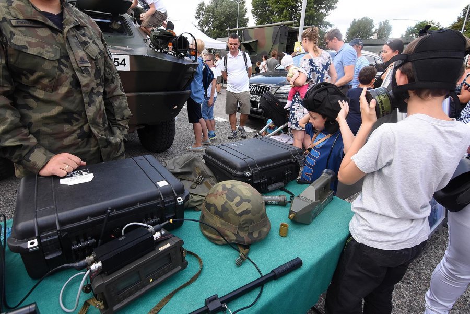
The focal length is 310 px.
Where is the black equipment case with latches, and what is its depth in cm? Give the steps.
Position in the image: (86, 209)
Edge pixels: (8, 239), (177, 179)
Span in pixels = sqrt((177 - 8)^2 + (239 - 179)^2) = 179 px
Real span: about 52.0 cm
Distance = focal length * real span / span in pixels = 310 * 52.0 / 179 = 90.1 cm
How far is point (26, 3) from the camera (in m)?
1.057
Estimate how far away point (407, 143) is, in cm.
87.7
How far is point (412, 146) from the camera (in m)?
0.875
